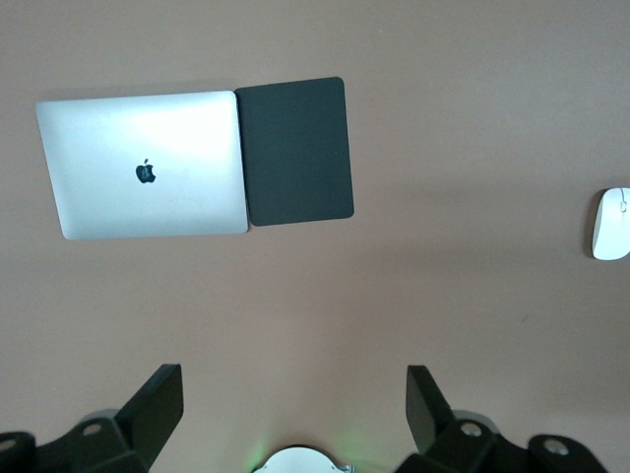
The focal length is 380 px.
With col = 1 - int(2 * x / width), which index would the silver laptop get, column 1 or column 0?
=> column 1
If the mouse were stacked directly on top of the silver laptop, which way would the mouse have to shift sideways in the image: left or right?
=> left
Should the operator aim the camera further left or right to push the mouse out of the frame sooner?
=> left
